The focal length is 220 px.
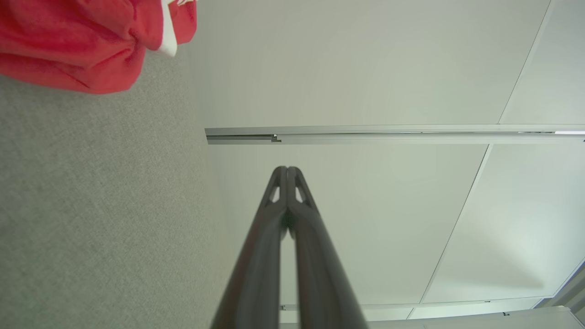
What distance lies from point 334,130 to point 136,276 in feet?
2.11

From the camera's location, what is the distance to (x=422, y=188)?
2.821 feet

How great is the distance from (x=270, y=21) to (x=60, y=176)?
1.930 feet

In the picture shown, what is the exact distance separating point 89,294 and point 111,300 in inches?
1.04

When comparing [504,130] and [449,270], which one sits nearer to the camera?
[504,130]

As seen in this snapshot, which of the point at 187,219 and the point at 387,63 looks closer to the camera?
the point at 187,219

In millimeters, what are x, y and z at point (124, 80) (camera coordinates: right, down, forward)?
(-115, -53, 149)

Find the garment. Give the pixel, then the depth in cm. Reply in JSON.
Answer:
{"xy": [69, 41], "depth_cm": 10.5}

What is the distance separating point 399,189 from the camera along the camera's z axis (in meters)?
0.86

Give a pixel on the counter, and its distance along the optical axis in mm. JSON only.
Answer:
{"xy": [92, 205], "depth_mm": 174}

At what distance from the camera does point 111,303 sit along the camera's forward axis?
0.19 metres

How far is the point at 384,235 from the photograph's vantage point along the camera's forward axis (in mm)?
975

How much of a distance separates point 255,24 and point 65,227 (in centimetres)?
60.2

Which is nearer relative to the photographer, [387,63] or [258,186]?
[387,63]

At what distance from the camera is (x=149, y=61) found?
0.25 meters

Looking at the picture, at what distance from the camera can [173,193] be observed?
294 millimetres

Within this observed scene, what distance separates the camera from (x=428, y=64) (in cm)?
64.9

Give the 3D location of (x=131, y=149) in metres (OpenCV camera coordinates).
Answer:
(-0.161, -0.008, 0.220)

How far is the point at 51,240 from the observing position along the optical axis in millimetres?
142
